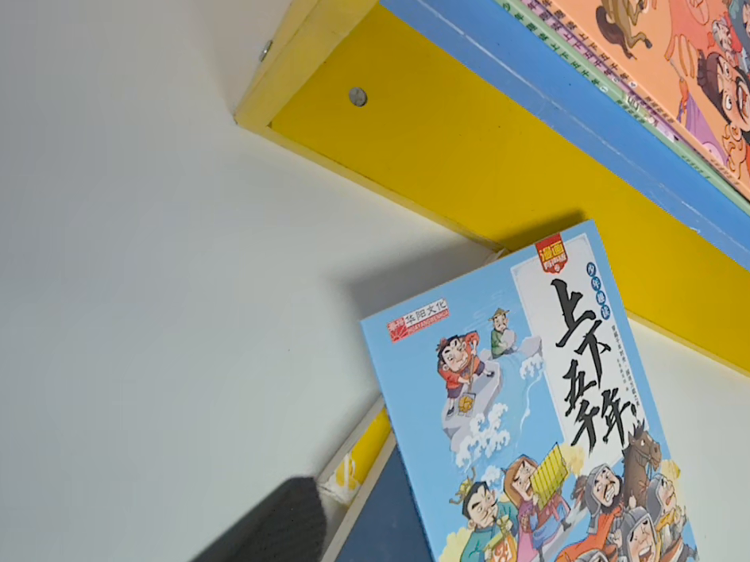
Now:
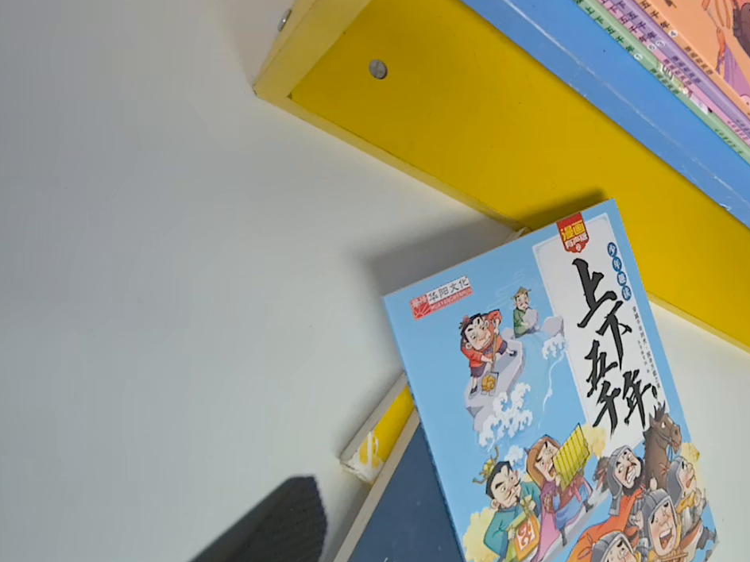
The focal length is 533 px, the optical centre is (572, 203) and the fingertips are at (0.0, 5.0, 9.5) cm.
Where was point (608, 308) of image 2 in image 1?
[587, 327]
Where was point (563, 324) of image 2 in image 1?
[542, 344]
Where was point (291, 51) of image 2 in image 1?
[271, 80]
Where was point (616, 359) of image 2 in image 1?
[594, 378]
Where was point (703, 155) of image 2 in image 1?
[673, 184]
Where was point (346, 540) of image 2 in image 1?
out of view
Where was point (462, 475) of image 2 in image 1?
[439, 496]
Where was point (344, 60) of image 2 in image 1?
[324, 90]
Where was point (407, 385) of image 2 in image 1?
[384, 408]
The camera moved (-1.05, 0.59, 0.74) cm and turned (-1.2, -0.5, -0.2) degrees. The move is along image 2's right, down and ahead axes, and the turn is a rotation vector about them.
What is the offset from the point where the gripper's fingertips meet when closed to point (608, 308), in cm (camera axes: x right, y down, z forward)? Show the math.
Match in image 1: (587, 327)
Lens distortion: small
Corrected for the turn = (587, 327) rotated by (1.2, 0.5, 0.2) degrees = (591, 315)
Disparity in x = 591 − 608 = -17 px
Pixels from centre = 591 − 572 = 19 px
Depth = (focal length × move right − pixels from centre × move ahead) / disparity = (533 × (-1.05) − 19 × 0.74) / (-17) = (-559.65 − 14.06) / (-17) = -573.71 / (-17) = 33.7 cm
Right of the camera ≈ 2.3 cm
Down from the camera ≈ 6.2 cm
From the fingertips = (right, down, depth) − fingertips = (2.3, 6.2, 33.7) − (0.0, 5.0, 9.5) = (2.3, 1.2, 24.2) cm
Between the fingers? no
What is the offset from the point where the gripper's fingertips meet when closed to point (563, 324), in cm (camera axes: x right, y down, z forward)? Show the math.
Match in image 1: (542, 344)
Lens distortion: small
Corrected for the turn = (542, 344) rotated by (1.2, 0.5, 0.2) degrees = (546, 332)
Disparity in x = 546 − 563 = -17 px
Pixels from centre = 546 − 572 = -26 px
Depth = (focal length × move right − pixels from centre × move ahead) / disparity = (533 × (-1.05) − (-26) × 0.74) / (-17) = (-559.65 − (-19.24)) / (-17) = -540.41 / (-17) = 31.8 cm
Right of the camera ≈ -0.5 cm
Down from the camera ≈ 6.8 cm
From the fingertips = (right, down, depth) − fingertips = (-0.5, 6.8, 31.8) − (0.0, 5.0, 9.5) = (-0.5, 1.8, 22.3) cm
Between the fingers? no
